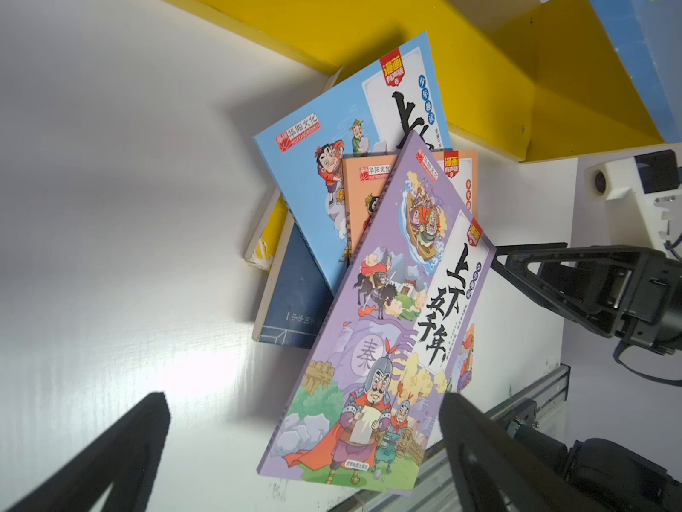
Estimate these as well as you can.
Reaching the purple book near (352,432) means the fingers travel 3.7 centimeters right, 11.9 centimeters down and 6.6 centimeters forward.
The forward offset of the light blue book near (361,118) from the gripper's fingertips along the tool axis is 15.0 centimeters.
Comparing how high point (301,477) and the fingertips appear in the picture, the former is lower.
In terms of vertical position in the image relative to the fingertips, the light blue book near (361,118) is further up.
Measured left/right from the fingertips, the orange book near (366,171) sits 4.5 centimeters right.
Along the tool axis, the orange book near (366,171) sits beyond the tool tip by 13.6 centimeters.
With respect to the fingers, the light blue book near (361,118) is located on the right.
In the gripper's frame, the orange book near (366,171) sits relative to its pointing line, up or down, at 4.2 centimeters up.
